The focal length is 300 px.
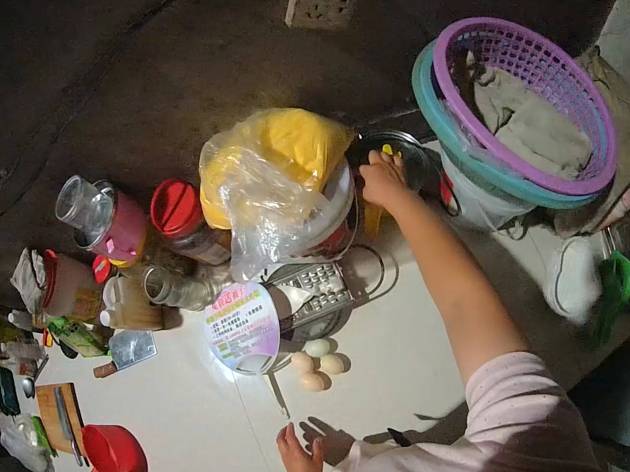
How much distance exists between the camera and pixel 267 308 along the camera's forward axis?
1.832ft

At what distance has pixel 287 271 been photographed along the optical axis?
0.605 m

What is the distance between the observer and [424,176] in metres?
0.566

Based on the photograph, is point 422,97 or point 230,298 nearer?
point 422,97

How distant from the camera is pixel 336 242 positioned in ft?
2.008

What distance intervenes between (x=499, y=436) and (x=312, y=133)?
1.472 ft

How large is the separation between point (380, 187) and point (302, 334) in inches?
12.72

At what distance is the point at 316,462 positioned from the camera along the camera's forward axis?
16.13 inches

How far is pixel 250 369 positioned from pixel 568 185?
649mm

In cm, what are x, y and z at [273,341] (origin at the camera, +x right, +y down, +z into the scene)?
(-8.2, 20.3, 54.1)

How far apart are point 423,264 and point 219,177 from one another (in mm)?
303

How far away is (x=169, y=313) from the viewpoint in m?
0.660

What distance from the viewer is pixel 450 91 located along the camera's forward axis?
0.301 meters

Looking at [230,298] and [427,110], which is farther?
[230,298]

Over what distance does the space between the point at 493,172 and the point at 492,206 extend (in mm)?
179

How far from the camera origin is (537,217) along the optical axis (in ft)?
1.859

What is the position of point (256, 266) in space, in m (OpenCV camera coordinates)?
(-0.082, 0.042, 0.406)

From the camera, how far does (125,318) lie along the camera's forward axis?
597 mm

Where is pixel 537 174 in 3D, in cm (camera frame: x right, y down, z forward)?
(25.8, -7.4, 26.6)

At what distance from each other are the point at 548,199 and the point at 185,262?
70.5 centimetres
